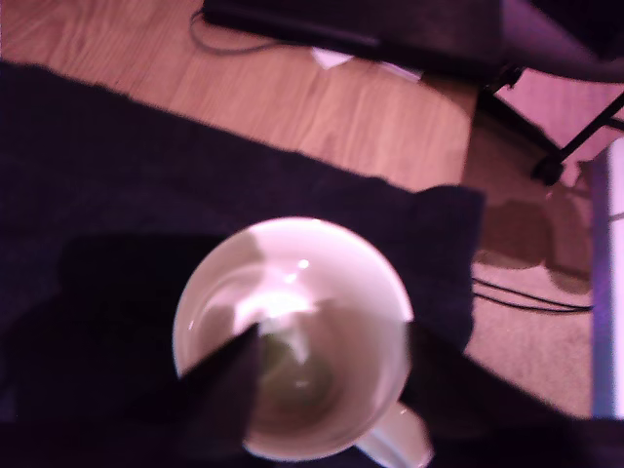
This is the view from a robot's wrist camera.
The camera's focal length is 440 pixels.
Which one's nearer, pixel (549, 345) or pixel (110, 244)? pixel (110, 244)
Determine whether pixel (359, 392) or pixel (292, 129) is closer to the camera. pixel (359, 392)
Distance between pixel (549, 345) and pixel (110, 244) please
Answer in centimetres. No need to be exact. approx. 113 centimetres
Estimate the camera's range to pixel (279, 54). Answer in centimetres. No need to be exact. approx. 30 centimetres
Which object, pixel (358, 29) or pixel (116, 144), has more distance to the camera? pixel (358, 29)
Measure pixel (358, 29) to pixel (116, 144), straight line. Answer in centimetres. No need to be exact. approx. 17 centimetres
